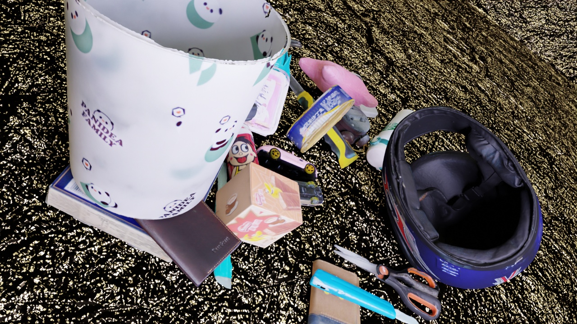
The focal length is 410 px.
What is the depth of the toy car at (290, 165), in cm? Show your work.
Edge pixels: (256, 150), (316, 178)
Actual size across the line of sight ≈ 12.1 cm
Size in the image = sqrt((316 - 256)^2 + (178 - 150)^2) = 66 px
Depth = focal length * actual size / size in the image = 410 * 12.1 / 66 = 75.2 cm
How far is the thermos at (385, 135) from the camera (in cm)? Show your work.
Edge pixels: (403, 109), (372, 166)
Actual size across the line of sight ≈ 15.4 cm
Size in the image = sqrt((403 - 372)^2 + (166 - 109)^2) = 65 px
Depth = focal length * actual size / size in the image = 410 * 15.4 / 65 = 97.1 cm
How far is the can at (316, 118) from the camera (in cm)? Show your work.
Edge pixels: (293, 143), (346, 93)
Actual size across the line of sight ≈ 14.6 cm
Size in the image = sqrt((346 - 293)^2 + (143 - 93)^2) = 73 px
Depth = focal length * actual size / size in the image = 410 * 14.6 / 73 = 82.0 cm
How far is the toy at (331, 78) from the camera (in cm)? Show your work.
Edge pixels: (301, 69), (376, 99)
Actual size across the line of sight ≈ 18.9 cm
Size in the image = sqrt((376 - 301)^2 + (99 - 69)^2) = 81 px
Depth = focal length * actual size / size in the image = 410 * 18.9 / 81 = 95.7 cm
